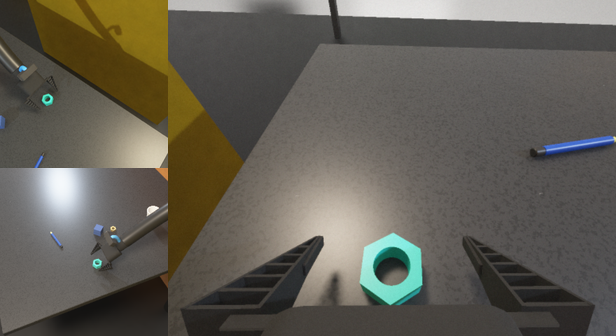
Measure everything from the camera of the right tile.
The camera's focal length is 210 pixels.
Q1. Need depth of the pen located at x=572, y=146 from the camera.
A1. Approximately 233 millimeters

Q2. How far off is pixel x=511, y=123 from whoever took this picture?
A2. Approximately 278 millimeters

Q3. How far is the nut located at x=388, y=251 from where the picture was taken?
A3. Approximately 148 millimeters

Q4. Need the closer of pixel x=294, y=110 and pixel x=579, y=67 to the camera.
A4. Pixel x=294, y=110

